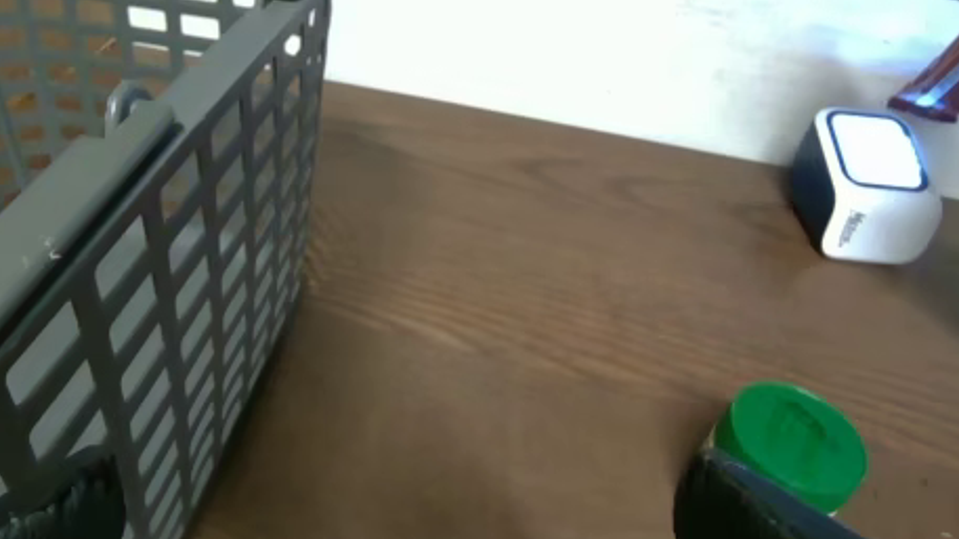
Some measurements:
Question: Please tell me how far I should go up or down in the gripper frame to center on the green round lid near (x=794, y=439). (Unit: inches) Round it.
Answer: down 7 inches

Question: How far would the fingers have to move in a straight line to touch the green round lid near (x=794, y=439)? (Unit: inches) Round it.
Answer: 13 inches

